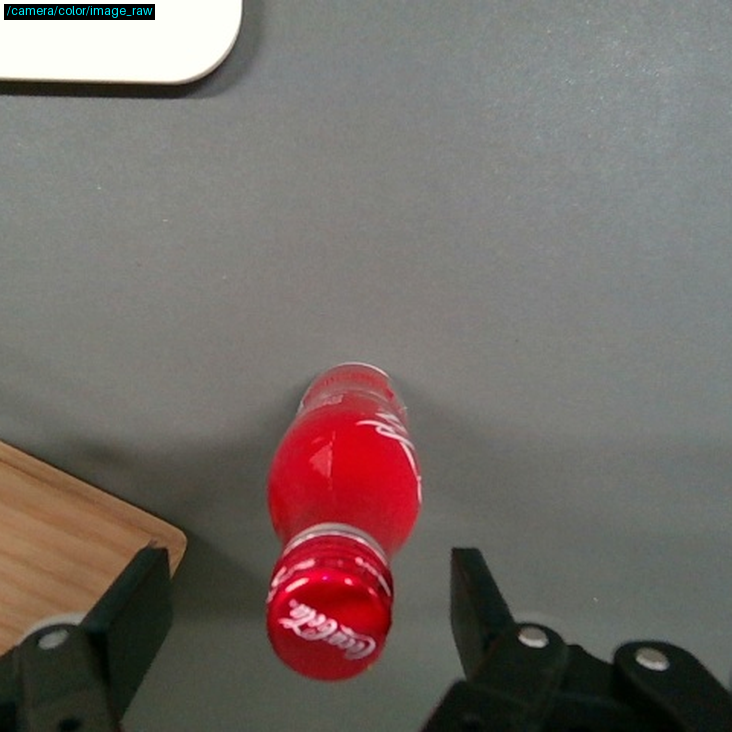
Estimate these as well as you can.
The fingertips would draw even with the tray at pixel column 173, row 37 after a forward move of 14.5 cm.
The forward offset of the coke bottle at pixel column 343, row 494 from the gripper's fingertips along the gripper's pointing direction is 1.5 cm.
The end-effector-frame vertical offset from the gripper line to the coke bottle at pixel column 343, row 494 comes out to 1.5 cm up.
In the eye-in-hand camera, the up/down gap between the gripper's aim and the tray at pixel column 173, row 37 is 19.2 cm up.
